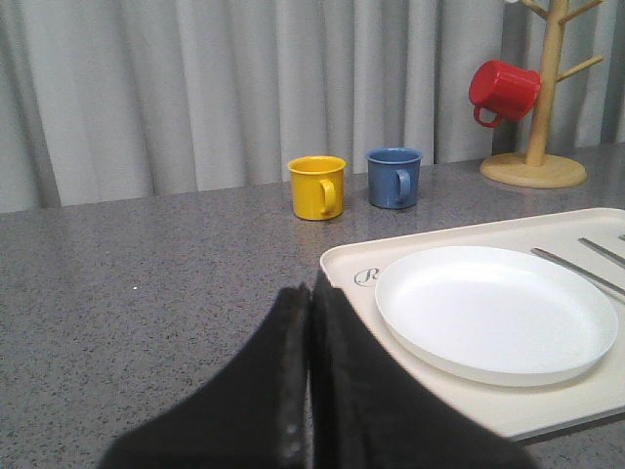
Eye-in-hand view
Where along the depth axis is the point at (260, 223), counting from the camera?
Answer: Around 637 mm.
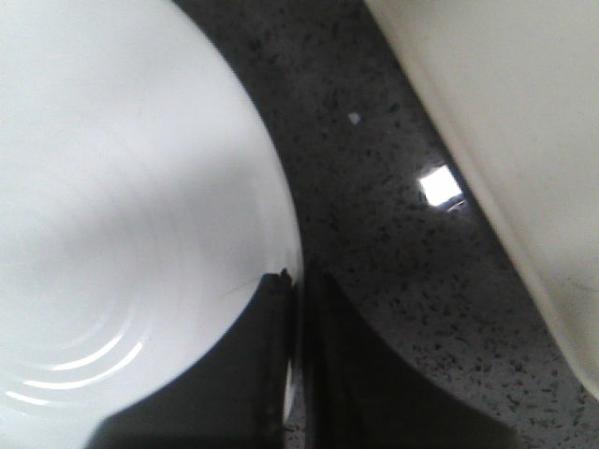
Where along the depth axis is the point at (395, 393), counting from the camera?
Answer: Around 68 mm.
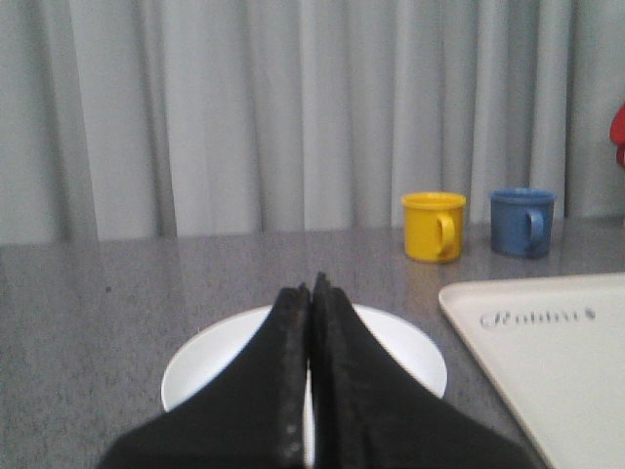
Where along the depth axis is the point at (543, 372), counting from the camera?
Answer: Around 330 mm.
